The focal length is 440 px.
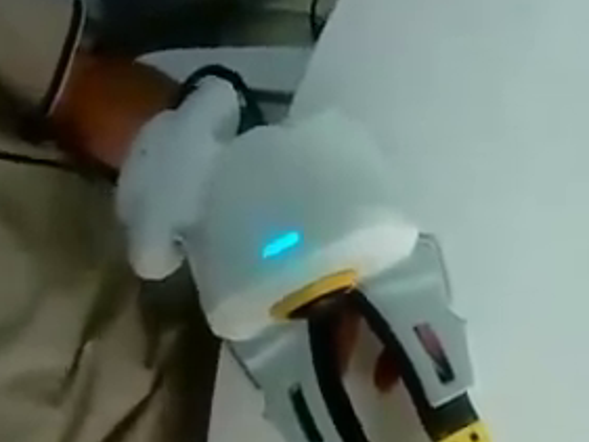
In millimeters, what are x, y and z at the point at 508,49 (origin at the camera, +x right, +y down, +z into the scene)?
(132, -127, 269)

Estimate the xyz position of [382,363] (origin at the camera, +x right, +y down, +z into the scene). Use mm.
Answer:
(38, 63, 187)

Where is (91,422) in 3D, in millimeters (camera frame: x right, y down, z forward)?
(-135, 107, 237)

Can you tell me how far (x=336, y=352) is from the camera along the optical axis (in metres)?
0.189

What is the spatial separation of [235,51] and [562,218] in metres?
0.316

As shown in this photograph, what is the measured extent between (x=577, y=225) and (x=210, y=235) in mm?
207

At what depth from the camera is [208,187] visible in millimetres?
121

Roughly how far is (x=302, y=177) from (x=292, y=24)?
1.208 m

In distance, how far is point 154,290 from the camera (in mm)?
273

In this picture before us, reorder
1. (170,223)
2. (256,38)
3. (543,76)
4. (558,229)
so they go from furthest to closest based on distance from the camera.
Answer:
(256,38)
(543,76)
(558,229)
(170,223)

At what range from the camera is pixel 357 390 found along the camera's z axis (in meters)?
0.203

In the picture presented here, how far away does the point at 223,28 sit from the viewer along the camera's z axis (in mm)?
1227

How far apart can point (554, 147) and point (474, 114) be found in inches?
2.10

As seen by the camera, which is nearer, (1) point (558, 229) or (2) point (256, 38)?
(1) point (558, 229)

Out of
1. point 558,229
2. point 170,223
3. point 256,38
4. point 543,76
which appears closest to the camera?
point 170,223

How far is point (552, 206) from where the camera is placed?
225 mm

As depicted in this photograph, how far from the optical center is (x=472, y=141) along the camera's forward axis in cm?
24.8

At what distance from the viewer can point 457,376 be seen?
15.5 cm

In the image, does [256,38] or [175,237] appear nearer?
[175,237]

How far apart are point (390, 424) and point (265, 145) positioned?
145 mm

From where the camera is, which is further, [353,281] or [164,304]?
[164,304]

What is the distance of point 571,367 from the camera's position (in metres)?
0.193

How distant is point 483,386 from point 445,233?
3.37 inches
